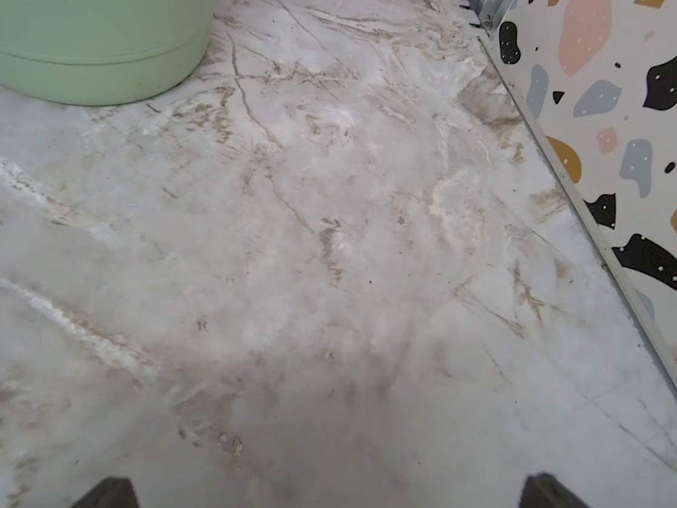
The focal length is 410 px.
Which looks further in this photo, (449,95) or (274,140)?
(449,95)

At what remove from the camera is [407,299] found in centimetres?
19.4

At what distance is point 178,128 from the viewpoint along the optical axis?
213 mm

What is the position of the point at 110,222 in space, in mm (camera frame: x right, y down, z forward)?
(-99, -13, 175)

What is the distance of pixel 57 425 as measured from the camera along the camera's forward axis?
0.132 meters

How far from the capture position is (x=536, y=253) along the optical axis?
0.233 m

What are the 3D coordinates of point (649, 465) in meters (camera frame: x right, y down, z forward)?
(0.138, 0.087, 0.182)

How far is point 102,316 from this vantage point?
153mm

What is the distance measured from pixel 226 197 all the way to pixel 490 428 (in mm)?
153

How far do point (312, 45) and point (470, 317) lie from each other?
0.659ft

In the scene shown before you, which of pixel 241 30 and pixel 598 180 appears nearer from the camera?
pixel 241 30

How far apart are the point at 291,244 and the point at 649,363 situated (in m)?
0.193

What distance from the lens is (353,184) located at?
0.735 feet

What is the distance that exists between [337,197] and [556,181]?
15.8cm

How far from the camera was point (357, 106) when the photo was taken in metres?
0.261

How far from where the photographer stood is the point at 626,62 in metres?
0.311

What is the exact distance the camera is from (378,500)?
0.476 ft

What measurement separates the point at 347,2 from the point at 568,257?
0.242 meters

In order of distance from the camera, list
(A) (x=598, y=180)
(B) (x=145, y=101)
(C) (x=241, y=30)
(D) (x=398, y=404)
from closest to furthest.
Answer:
1. (D) (x=398, y=404)
2. (B) (x=145, y=101)
3. (C) (x=241, y=30)
4. (A) (x=598, y=180)

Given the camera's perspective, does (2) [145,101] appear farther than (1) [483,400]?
Yes

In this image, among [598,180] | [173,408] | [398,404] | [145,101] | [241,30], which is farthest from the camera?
[598,180]

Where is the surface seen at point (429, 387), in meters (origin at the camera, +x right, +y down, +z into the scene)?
(0.039, 0.053, 0.173)

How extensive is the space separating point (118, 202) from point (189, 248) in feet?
0.126
